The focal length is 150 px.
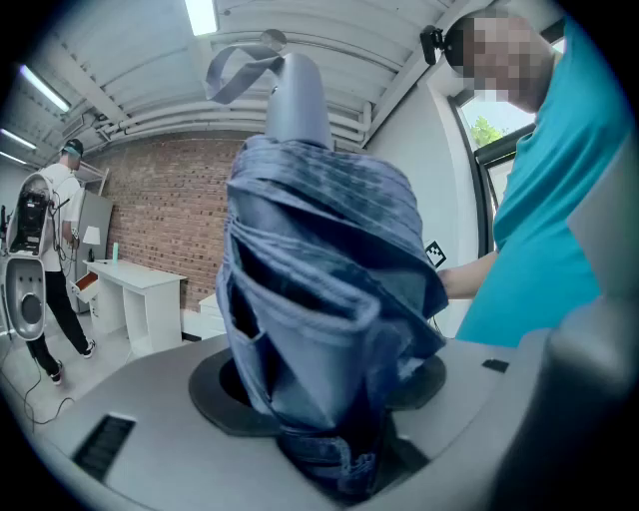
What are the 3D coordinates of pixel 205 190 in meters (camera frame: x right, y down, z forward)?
(-1.254, -0.701, 1.343)

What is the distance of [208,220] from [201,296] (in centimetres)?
82.4

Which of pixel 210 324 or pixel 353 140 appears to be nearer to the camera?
pixel 210 324

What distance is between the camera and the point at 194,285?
1.322 meters

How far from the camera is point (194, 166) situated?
1.301 m

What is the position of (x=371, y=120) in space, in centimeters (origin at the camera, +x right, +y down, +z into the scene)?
(58.0, -149.9, 130.6)

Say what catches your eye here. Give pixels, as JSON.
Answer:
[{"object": "folded blue umbrella", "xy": [319, 299]}]

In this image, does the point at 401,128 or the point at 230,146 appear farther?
the point at 230,146

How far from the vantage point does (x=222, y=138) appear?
136.5 cm

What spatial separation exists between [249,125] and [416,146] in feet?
5.839

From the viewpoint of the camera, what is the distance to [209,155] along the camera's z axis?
1338 mm

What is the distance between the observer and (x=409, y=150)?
3.379 ft

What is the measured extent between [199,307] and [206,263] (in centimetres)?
49.8

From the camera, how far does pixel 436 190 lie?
0.816 m

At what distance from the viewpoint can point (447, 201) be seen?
0.739 metres

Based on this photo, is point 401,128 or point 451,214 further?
point 401,128

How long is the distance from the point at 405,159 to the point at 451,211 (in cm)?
68.0

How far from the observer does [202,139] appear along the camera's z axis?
1.306m
